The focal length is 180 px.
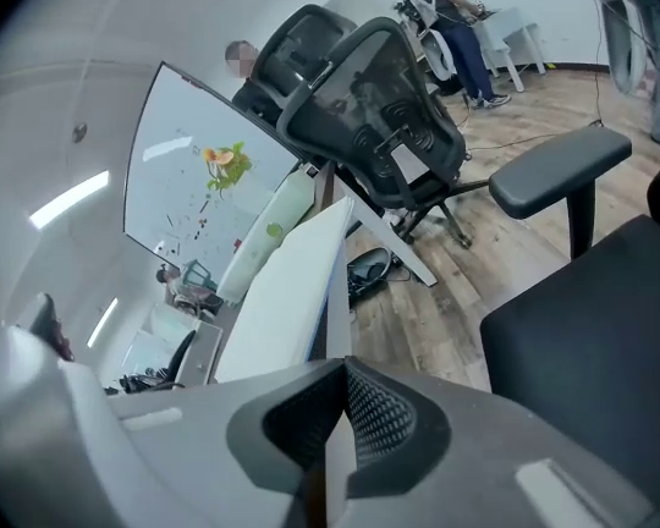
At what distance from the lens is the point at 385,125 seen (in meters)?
0.57

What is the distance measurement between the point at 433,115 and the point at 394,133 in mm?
194

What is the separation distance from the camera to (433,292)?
810 millimetres

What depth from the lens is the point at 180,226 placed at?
99.5 centimetres

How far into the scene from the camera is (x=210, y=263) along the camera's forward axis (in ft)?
3.88

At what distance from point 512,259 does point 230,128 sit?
1.36m

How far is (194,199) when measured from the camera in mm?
892

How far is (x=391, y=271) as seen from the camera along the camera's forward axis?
109.5cm

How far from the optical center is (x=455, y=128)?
0.54 m

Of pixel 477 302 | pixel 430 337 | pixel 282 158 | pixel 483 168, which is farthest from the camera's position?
pixel 483 168

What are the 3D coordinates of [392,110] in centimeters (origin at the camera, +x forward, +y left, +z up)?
(52.3, -21.0, 54.6)

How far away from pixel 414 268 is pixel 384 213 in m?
0.76

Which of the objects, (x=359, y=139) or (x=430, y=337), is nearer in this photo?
(x=359, y=139)

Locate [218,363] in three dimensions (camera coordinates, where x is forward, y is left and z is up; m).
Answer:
(0.368, 0.265, -0.229)

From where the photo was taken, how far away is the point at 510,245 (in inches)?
23.79

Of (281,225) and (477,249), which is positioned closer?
(281,225)

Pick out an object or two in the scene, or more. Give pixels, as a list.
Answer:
- notebook (286, 287)

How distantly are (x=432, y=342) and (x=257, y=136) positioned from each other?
1.18 metres
